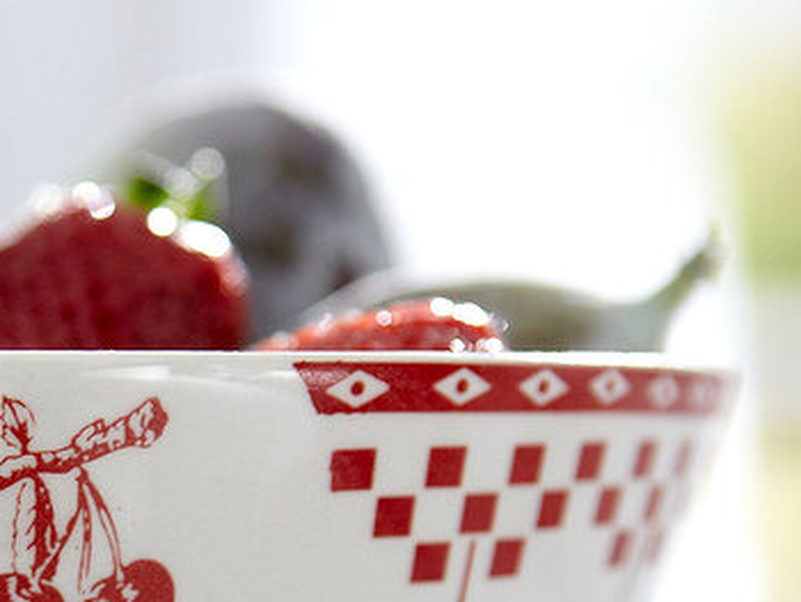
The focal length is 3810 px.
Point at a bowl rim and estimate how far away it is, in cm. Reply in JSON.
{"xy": [10, 358], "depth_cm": 32.6}
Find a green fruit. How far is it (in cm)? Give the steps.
Position in the image: (552, 305)
Edges: (332, 305), (710, 280)
Apparent size = √((710 - 332)² + (305 - 280)²) = 379 px
Real size ≈ 3.9 cm
Depth = focal length × real size / apparent size = 3810 × 3.9 / 379 = 39.2 cm
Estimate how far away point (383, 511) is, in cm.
33.7
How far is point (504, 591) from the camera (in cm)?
34.7
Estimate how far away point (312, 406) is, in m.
0.33
